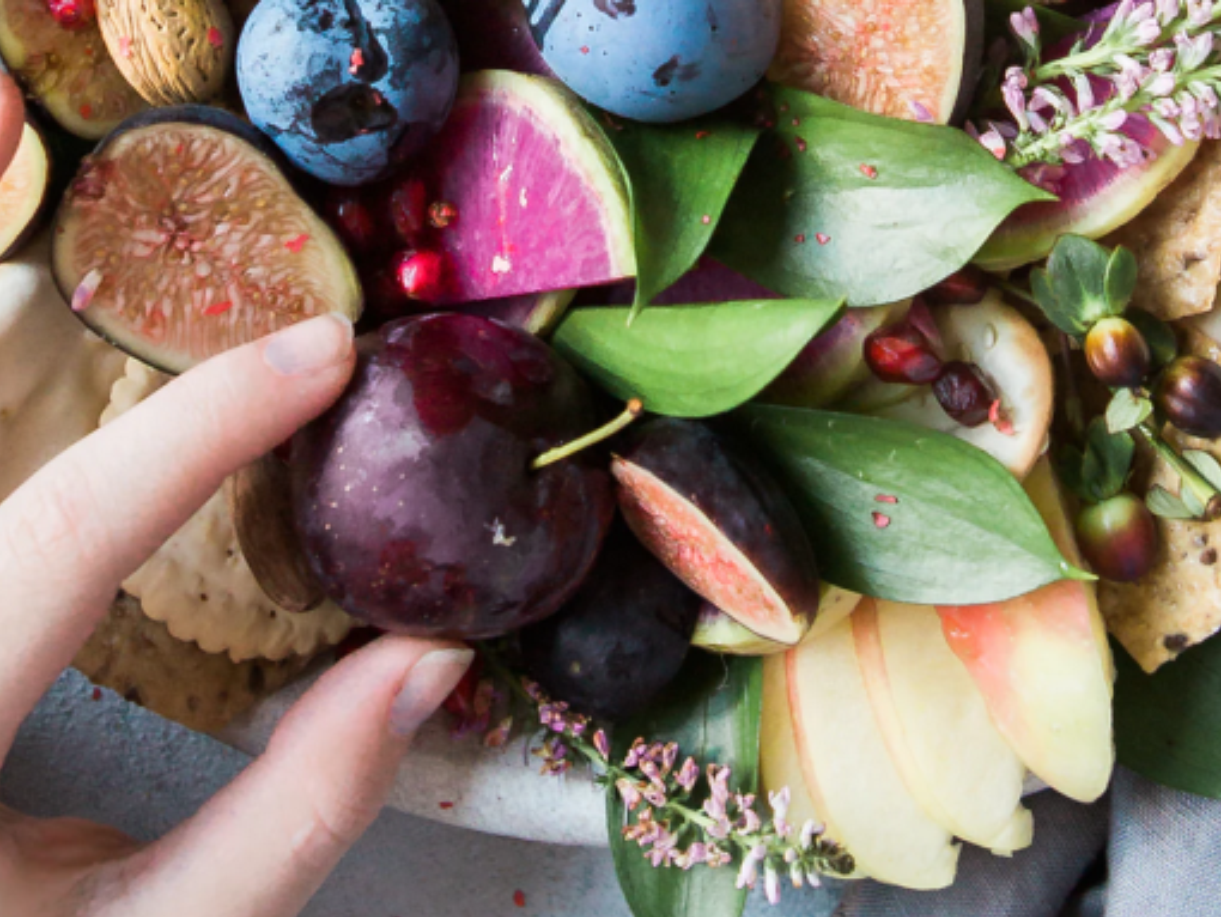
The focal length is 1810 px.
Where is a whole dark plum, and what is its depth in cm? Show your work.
Pixel: (451, 482)
Endpoints: (420, 633), (484, 319)
Apparent size = sqrt((484 - 420)^2 + (633 - 319)^2) = 320 px
True size: about 4.9 cm
Distance from the camera = focal length * true size / apparent size = 1810 * 4.9 / 320 = 27.7 cm
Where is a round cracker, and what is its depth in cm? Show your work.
Pixel: (214, 575)
Endpoints: (108, 391), (274, 657)
Apparent size = sqrt((274 - 108)^2 + (657 - 391)^2) = 314 px
True size: about 5.4 cm
Distance from the camera = focal length * true size / apparent size = 1810 * 5.4 / 314 = 31.1 cm
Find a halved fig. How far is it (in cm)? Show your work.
Pixel: (192, 240)
Endpoints: (65, 204), (362, 290)
Apparent size = sqrt((362 - 65)^2 + (290 - 204)^2) = 309 px
True size: about 5.1 cm
Distance from the camera = focal length * true size / apparent size = 1810 * 5.1 / 309 = 29.9 cm
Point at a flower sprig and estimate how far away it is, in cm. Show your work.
Pixel: (688, 805)
Endpoints: (494, 681), (846, 877)
Apparent size = sqrt((846 - 494)^2 + (877 - 681)^2) = 403 px
True size: about 7.0 cm
Distance from the camera = focal length * true size / apparent size = 1810 * 7.0 / 403 = 31.4 cm
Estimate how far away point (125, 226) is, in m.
0.295
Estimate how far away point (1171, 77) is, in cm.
27.1
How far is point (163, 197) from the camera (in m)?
0.296
